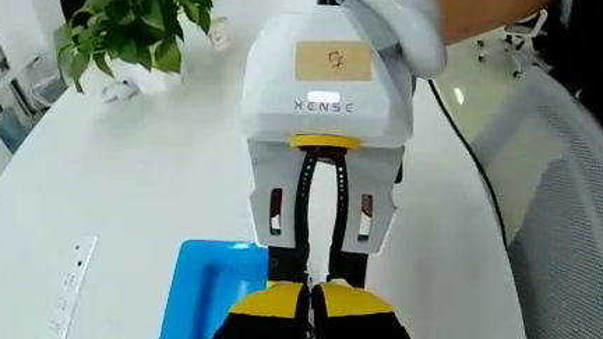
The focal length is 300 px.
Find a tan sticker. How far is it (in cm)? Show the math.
Pixel: (328, 62)
Edge pixels: (296, 61), (370, 61)
Size in the image = 370 - 296 = 74 px
Real size ≈ 2.5 cm
Distance = focal length · real size / size in the image = 300 · 2.5 / 74 = 10.1 cm
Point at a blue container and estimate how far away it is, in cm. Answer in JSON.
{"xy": [217, 271], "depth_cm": 31.5}
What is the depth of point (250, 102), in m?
0.099
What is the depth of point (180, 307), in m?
0.253
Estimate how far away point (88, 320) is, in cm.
26.1
